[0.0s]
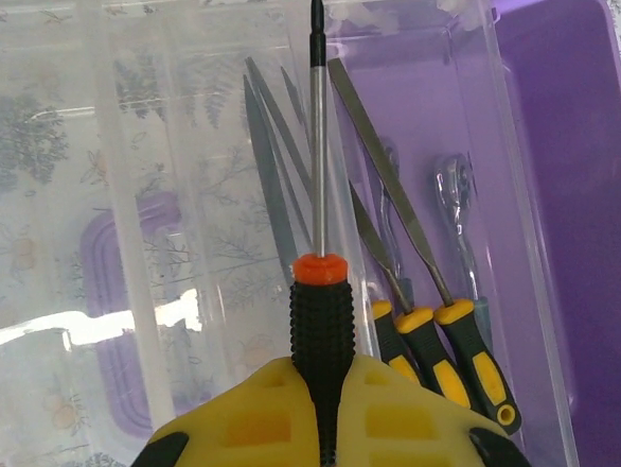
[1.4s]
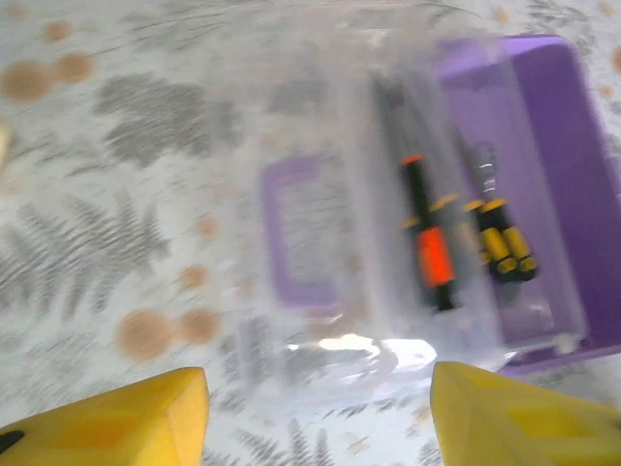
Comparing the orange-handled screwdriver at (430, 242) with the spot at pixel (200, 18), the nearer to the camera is the orange-handled screwdriver at (430, 242).
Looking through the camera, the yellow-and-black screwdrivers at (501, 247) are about 275 mm away.
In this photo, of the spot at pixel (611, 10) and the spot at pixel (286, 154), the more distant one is the spot at pixel (611, 10).
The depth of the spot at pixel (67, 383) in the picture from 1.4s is 296 mm.
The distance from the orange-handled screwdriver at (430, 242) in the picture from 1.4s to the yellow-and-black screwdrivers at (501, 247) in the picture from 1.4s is 63 mm.
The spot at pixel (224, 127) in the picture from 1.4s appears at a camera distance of 359 mm.
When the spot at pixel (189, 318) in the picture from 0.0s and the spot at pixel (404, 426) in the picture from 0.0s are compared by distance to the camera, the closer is the spot at pixel (404, 426) in the picture from 0.0s.
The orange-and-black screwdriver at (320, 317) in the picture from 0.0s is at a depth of 84 mm.
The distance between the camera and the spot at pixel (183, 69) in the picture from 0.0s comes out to 238 mm.
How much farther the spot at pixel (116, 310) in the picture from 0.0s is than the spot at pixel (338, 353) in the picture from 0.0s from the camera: 142 mm.
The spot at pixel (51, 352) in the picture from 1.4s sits 299 mm from the camera.
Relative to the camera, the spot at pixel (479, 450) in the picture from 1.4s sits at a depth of 67 mm.
